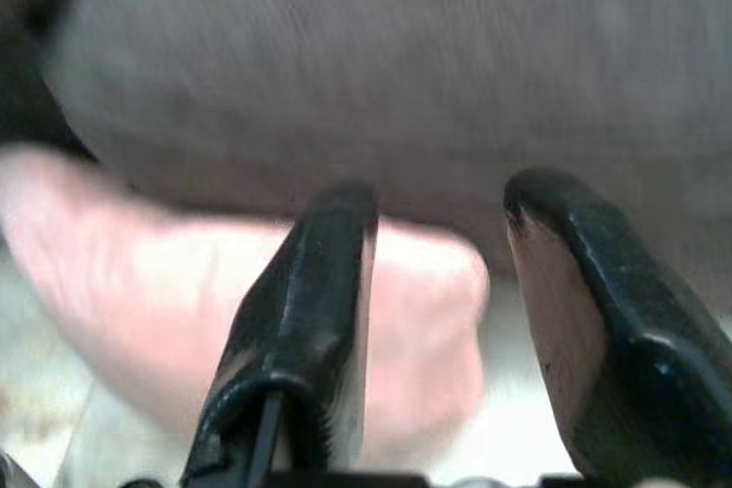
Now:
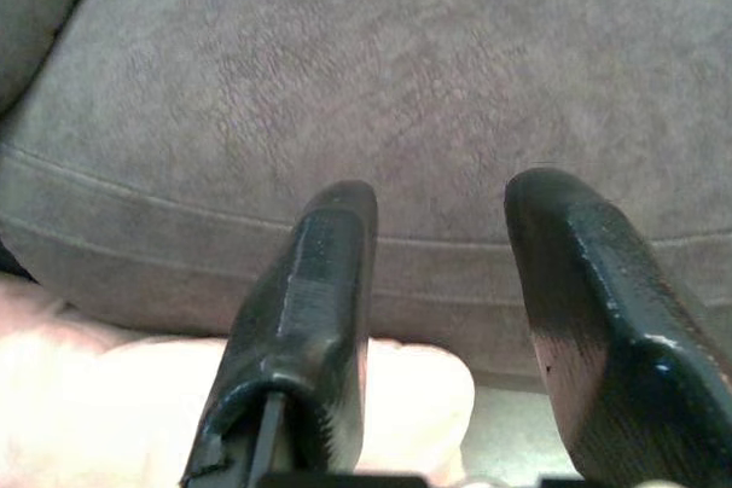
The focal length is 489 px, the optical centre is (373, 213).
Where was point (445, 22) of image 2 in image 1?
out of view
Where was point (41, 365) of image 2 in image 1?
[112, 234]
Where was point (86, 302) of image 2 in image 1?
[143, 183]
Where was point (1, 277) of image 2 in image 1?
[72, 159]
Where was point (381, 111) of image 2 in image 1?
[399, 6]
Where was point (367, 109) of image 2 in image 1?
[386, 3]
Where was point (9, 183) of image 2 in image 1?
[70, 74]
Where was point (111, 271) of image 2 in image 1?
[163, 155]
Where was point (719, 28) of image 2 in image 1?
out of view
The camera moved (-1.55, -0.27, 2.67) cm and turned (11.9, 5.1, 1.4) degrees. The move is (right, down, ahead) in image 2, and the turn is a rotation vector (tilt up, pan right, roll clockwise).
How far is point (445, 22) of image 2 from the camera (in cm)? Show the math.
Match in image 1: out of view, so can't triangulate
Estimated depth ≈ 25.0 cm
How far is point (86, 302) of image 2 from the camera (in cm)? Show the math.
Match in image 1: (143, 183)
Lens distortion: small
With the camera's turn undone = (143, 183) rotated by (-11.9, -5.1, -1.4) degrees = (85, 293)
Shift in y = 293 − 302 = -9 px, too small to triangulate
Estimated depth ≈ 31.4 cm
